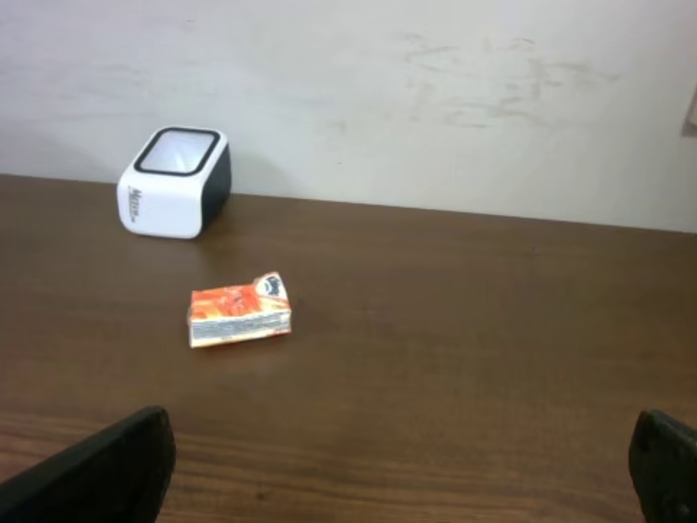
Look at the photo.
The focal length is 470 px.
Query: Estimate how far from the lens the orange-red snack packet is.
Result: 35.5 centimeters
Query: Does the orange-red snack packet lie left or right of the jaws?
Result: Left
